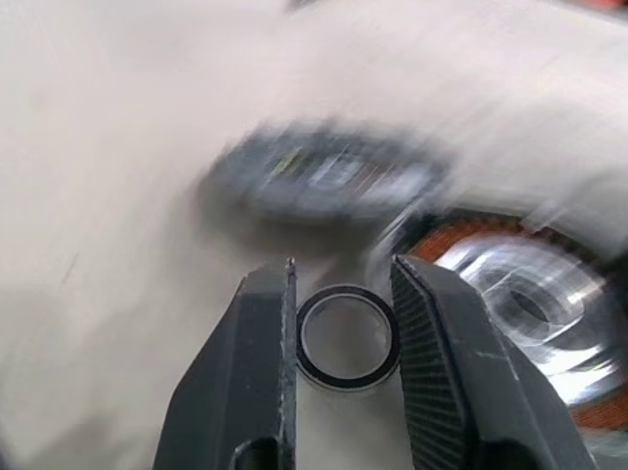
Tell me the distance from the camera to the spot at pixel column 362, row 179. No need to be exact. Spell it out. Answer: Twenty-one centimetres.
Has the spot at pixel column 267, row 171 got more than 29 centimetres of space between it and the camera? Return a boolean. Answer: False
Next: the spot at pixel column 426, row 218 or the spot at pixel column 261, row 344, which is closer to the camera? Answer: The spot at pixel column 261, row 344.
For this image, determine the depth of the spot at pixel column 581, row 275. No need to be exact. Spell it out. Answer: Eighteen centimetres.
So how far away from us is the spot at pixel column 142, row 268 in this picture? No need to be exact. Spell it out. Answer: Eighteen centimetres.
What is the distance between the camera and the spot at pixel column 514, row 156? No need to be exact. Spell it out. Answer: Twenty-eight centimetres.
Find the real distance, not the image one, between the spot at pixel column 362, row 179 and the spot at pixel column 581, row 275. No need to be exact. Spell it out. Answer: Eight centimetres.
